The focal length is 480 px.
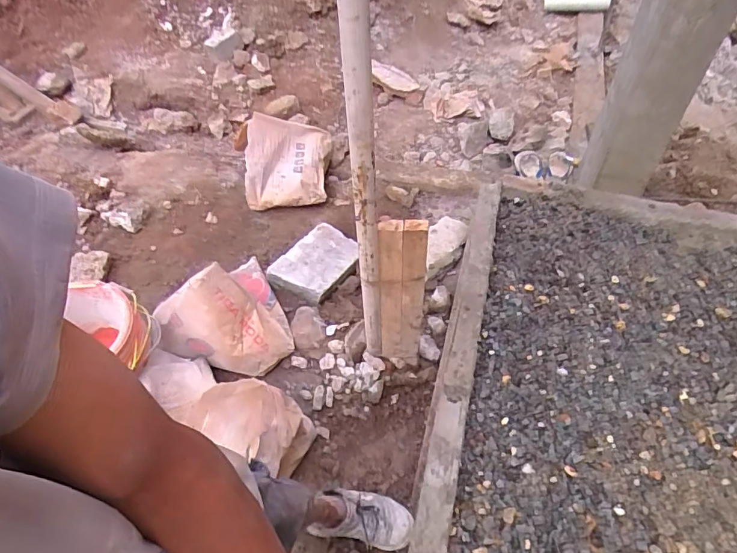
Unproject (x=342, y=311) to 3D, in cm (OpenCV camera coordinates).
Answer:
(-8.5, 11.2, 155.1)

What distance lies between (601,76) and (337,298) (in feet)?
5.139

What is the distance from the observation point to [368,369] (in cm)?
138.1

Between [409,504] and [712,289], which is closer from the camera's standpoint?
[409,504]

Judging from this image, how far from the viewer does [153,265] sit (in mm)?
1611

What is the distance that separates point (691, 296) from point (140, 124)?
92.58 inches

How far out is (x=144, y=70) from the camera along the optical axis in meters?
2.345

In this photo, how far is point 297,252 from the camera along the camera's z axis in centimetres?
159.5

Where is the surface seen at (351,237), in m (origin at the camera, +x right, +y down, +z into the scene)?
(-0.061, -0.141, 1.709)

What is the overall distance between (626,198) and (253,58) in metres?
2.072

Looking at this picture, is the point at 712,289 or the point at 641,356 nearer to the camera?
the point at 641,356

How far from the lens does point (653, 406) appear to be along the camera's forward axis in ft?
3.911

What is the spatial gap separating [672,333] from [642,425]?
11.73 inches

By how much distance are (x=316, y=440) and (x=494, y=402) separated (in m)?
0.477

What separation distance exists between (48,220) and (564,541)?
1.150 metres

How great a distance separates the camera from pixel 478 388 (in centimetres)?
126.4

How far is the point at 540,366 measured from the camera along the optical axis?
4.263 feet

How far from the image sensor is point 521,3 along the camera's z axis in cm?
237.0

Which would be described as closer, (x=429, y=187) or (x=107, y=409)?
(x=107, y=409)

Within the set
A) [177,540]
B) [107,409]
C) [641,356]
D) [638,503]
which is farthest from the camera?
[641,356]

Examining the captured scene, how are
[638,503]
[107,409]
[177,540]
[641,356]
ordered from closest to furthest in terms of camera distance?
1. [107,409]
2. [177,540]
3. [638,503]
4. [641,356]

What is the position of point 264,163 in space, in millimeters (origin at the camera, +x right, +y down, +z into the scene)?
(-400, -434, 1845)

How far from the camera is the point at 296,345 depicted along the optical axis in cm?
142.1
